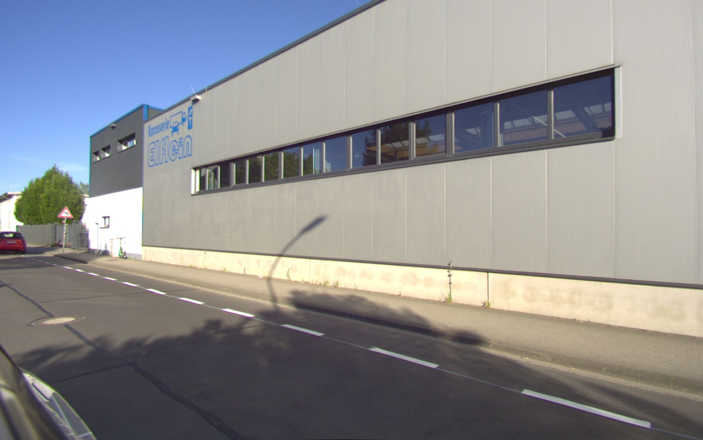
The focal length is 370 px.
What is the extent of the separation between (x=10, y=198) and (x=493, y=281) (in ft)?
218

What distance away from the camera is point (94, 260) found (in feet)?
75.6

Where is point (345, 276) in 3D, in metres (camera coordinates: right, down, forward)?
(-0.02, 1.49, 9.80)

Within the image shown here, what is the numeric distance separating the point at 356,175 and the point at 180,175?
10.5 metres

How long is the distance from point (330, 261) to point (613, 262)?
20.9ft

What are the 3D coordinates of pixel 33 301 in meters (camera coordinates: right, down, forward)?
(-7.00, 1.81, 8.17)

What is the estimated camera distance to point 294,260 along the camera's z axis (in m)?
11.2

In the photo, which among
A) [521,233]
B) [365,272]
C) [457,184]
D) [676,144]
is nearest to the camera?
[676,144]

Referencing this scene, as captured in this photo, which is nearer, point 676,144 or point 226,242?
point 676,144

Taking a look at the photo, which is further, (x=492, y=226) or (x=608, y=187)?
(x=492, y=226)

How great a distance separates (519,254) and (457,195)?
1.70 metres

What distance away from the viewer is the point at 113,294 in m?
9.54

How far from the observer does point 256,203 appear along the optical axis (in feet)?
41.2

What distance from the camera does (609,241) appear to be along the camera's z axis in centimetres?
600

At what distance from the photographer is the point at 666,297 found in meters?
5.53

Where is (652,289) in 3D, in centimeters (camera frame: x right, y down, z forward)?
(471, 106, 561)

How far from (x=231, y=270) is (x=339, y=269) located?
17.8 feet

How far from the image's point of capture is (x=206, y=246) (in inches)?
583

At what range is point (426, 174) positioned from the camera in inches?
325

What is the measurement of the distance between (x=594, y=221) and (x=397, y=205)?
13.0ft

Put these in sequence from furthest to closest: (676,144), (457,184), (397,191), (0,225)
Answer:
(0,225), (397,191), (457,184), (676,144)

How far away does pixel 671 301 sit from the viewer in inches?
216

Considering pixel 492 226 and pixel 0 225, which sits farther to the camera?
pixel 0 225
